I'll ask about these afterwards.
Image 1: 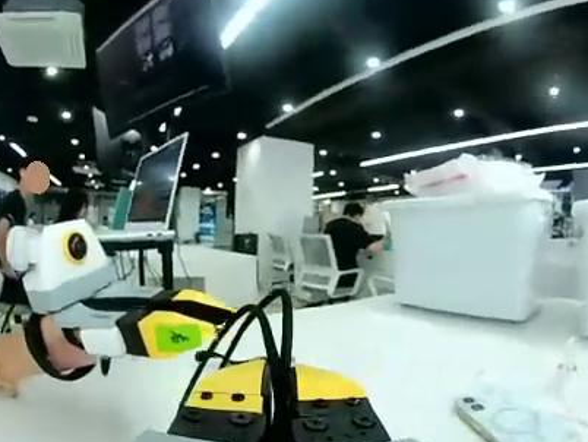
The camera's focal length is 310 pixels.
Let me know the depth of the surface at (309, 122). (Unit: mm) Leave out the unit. 4990
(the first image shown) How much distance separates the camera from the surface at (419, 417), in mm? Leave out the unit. 258
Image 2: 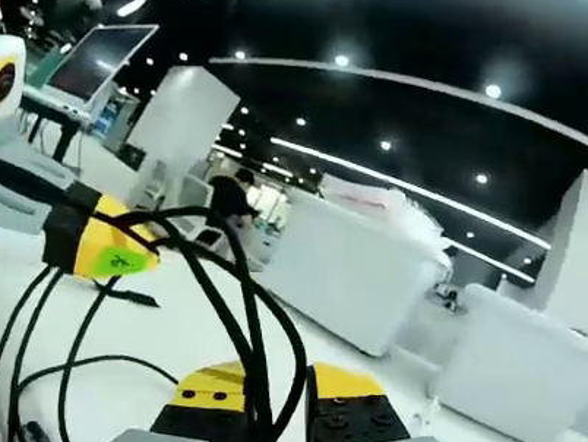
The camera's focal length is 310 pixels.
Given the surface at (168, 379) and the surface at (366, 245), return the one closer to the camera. surface at (168, 379)
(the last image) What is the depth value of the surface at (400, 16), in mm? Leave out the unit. 2230
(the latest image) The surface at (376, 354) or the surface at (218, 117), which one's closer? surface at (376, 354)
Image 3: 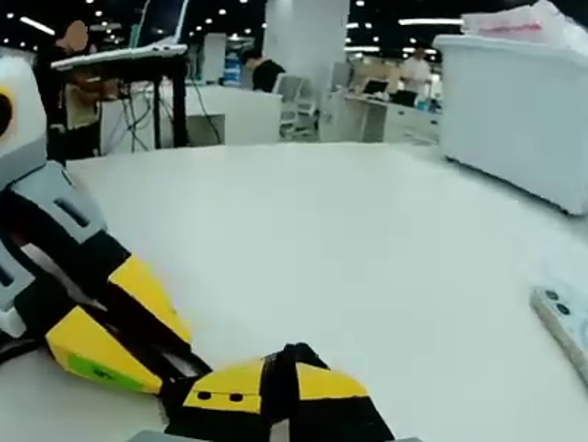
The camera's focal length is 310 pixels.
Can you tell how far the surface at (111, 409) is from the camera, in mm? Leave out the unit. 98
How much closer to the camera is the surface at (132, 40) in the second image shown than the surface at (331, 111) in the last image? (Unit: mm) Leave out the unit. 3234
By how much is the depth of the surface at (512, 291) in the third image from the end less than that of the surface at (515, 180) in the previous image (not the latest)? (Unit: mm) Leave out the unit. 2932
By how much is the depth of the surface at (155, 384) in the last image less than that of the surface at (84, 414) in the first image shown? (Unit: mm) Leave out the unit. 115
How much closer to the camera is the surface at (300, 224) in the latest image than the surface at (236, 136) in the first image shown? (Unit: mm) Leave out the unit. 5317
